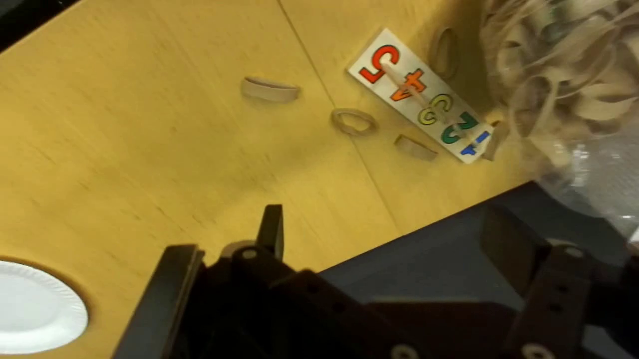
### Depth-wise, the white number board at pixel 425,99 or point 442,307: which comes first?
point 442,307

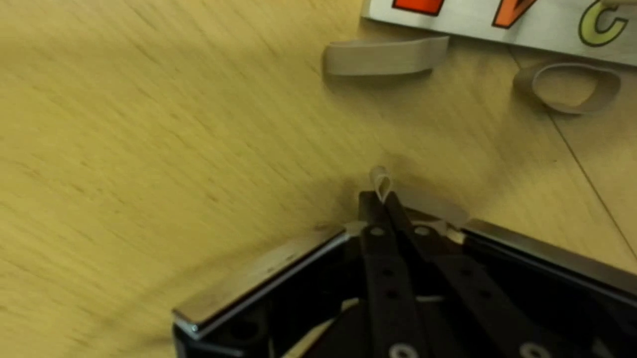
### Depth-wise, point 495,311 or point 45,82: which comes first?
point 495,311

